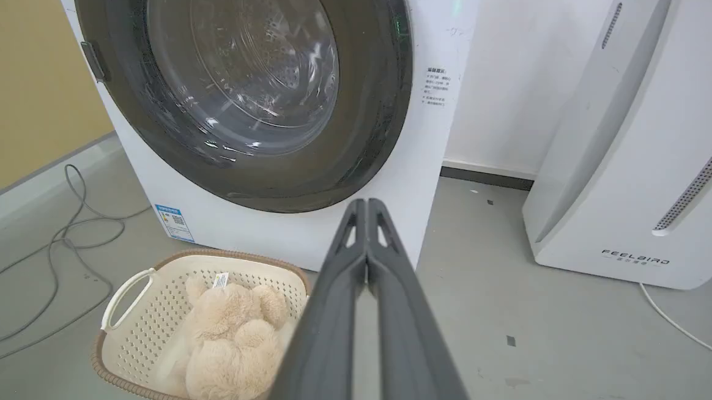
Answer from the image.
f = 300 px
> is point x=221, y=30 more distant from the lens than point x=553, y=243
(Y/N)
N
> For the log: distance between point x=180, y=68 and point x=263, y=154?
About 19 cm
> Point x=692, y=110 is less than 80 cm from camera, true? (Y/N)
Y
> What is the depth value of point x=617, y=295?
About 68 cm
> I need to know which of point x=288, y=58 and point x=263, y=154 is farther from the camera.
Point x=263, y=154
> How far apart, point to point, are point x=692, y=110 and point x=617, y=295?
About 45 cm
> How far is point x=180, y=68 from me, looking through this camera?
About 49 cm
